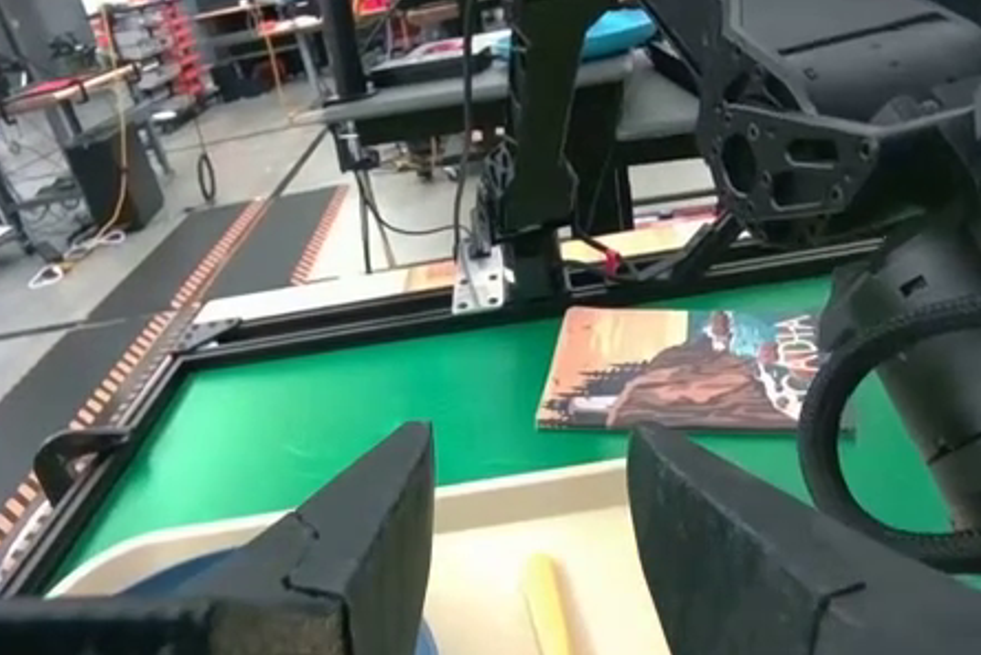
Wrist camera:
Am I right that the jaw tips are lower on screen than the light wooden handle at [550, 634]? No
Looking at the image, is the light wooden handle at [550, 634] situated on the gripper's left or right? Right
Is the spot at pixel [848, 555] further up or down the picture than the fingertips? Down
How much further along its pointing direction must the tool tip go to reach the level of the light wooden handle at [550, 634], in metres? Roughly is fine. 0.19 metres
